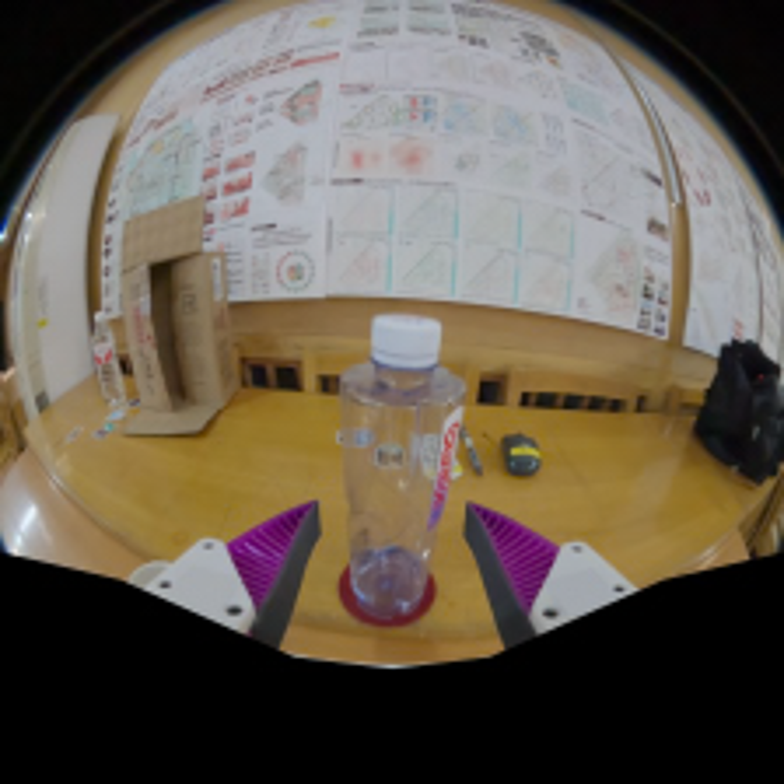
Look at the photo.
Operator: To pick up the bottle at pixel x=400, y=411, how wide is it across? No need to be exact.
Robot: Roughly 5cm
